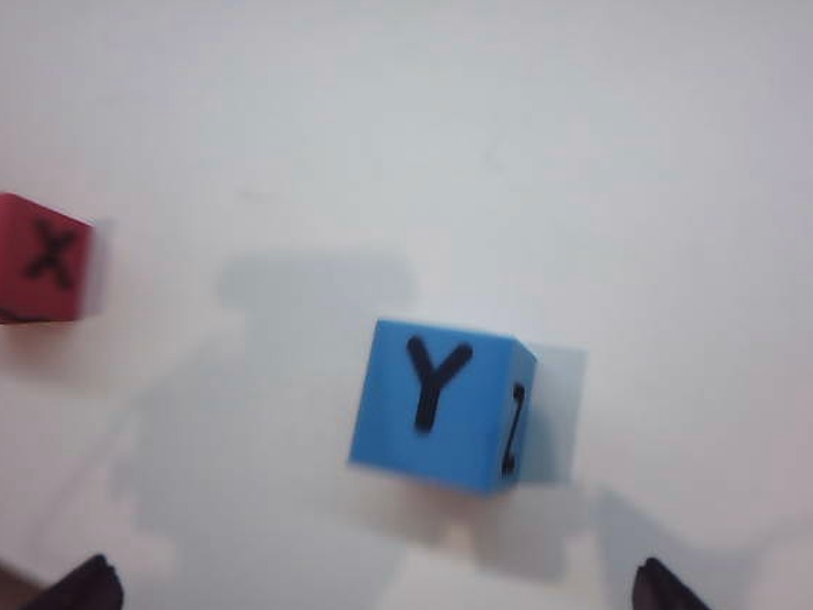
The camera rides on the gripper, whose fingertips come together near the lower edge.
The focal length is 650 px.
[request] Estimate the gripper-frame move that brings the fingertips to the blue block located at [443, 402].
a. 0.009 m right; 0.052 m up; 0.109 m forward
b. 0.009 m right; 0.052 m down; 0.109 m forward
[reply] b
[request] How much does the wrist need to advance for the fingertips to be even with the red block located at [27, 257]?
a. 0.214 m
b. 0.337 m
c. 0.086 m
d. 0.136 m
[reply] a
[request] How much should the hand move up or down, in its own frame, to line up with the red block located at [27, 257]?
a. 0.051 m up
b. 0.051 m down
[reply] b
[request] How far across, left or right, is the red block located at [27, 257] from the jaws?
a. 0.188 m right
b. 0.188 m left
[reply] b
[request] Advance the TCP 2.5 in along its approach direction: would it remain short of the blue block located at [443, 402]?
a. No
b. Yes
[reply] b
